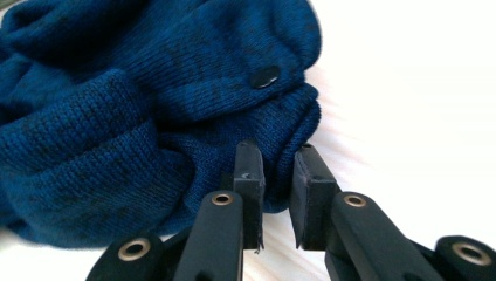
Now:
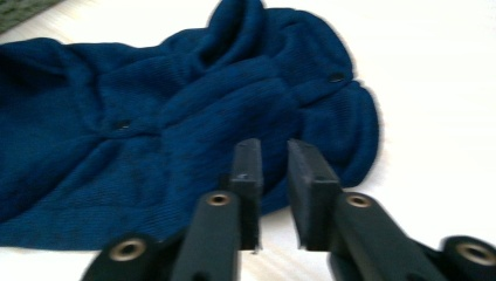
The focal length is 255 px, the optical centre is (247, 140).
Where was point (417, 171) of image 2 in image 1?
[408, 211]
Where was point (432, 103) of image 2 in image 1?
[436, 124]
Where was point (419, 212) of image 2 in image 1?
hidden
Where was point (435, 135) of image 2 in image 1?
[437, 165]
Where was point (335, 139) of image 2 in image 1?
hidden
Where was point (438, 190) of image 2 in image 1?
[433, 239]
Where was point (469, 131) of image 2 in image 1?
[482, 163]
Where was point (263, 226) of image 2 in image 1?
hidden
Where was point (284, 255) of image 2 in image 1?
out of view
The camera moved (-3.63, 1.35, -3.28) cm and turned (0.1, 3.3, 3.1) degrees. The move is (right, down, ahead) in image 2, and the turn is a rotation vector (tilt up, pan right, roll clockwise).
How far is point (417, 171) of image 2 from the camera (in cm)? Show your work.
In image 1: (408, 211)
Lens distortion: small
Without the rotation = (408, 211) rotated by (-0.1, -3.3, -3.1) degrees = (392, 201)
Disparity in y = 201 - 171 = 30 px
Pixels from centre = 201 - 140 = 61 px
Depth = (focal length * move down - pixels from centre * move ahead) / disparity = (255 * 1.35 - 61 * (-3.28)) / 30 = (344.25 - (-200.08)) / 30 = 544.33 / 30 = 18.1 cm
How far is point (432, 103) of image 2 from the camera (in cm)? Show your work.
In image 1: (436, 124)
Lens distortion: small
Without the rotation = (436, 124) rotated by (-0.1, -3.3, -3.1) degrees = (413, 116)
Disparity in x = 413 - 432 = -19 px
Pixels from centre = 413 - 247 = 166 px
Depth = (focal length * move right - pixels from centre * move ahead) / disparity = (255 * (-3.63) - 166 * (-3.28)) / (-19) = (-925.65 - (-544.48)) / (-19) = -381.17 / (-19) = 20.1 cm
